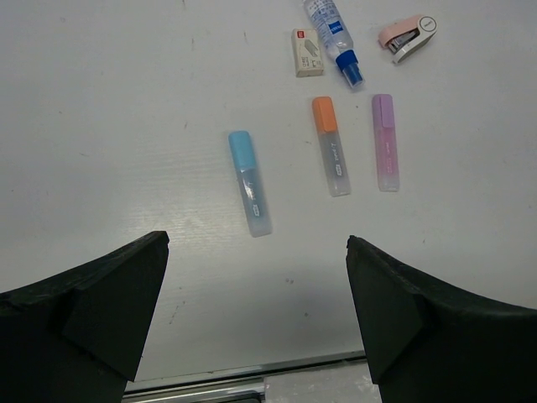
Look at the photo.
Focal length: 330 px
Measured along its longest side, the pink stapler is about 5.9 centimetres.
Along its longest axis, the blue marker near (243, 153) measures 11.9 centimetres.
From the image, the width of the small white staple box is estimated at 3.3 centimetres.
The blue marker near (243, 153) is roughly 2.4 centimetres across.
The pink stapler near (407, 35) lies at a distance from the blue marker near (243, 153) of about 25.0 centimetres.
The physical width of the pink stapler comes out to 3.9 centimetres.
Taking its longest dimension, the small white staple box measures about 5.7 centimetres.
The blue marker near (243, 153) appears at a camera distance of 36.2 centimetres.
